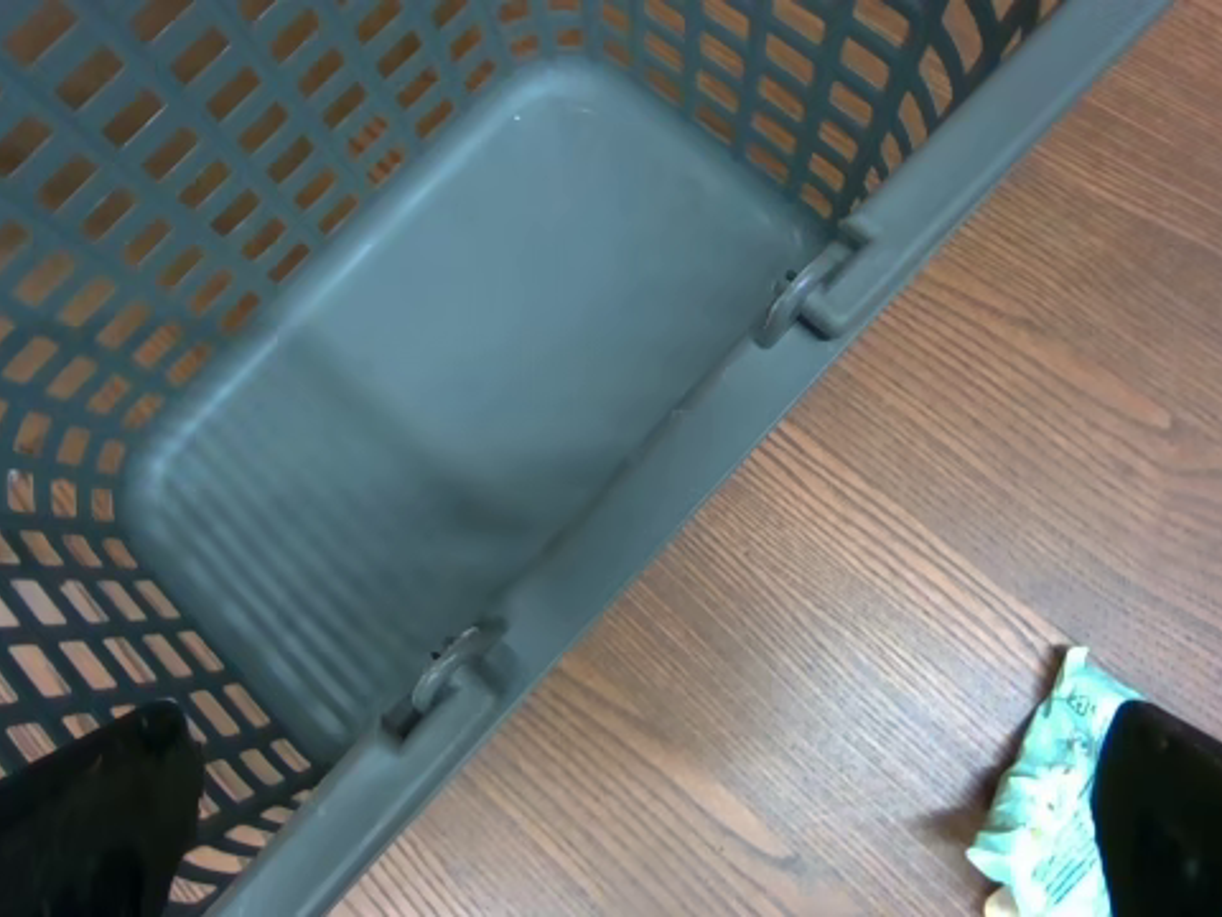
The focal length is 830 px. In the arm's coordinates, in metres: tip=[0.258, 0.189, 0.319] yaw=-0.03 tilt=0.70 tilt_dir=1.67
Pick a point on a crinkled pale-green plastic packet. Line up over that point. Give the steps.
Crinkled pale-green plastic packet: at (1037, 854)
Where the gripper would land: (671, 686)
Offset right in the picture ≈ 0.154 m
Offset up in the picture ≈ -0.065 m
Picture right, in the arm's axes = (cos(yaw), sin(yaw)) = (cos(-0.03), sin(-0.03)) = (1.000, -0.030)
Picture up, in the arm's axes = (-sin(yaw), cos(yaw)) = (0.030, 1.000)
Move = offset right · picture right + offset up · picture up = 0.154 · (1.000, -0.030) + (-0.065) · (0.030, 1.000) = (0.152, -0.070) m
Target = tip + move = (0.258, 0.189) + (0.152, -0.070) = (0.410, 0.119) m
Distance to move = √(0.152² + (-0.070)²) = 0.167 m
Already lined up (within 0.02 m)? 0.167 ≥ 0.02, so no
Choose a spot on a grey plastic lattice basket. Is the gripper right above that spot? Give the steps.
Grey plastic lattice basket: at (324, 301)
Where the gripper would land: (671, 686)
Offset right in the picture ≈ -0.188 m
Offset up in the picture ≈ 0.199 m
Picture right, in the arm's axes = (cos(yaw), sin(yaw)) = (cos(-0.03), sin(-0.03)) = (1.000, -0.030)
Picture up, in the arm's axes = (-sin(yaw), cos(yaw)) = (0.030, 1.000)
Move = offset right · picture right + offset up · picture up = -0.188 · (1.000, -0.030) + 0.199 · (0.030, 1.000) = (-0.182, 0.205) m
Target = tip + move = (0.258, 0.189) + (-0.182, 0.205) = (0.076, 0.394) m
Distance to move = √((-0.182)² + 0.205²) = 0.274 m
Lined up (within 0.02 m)? 0.274 ≥ 0.02, so no
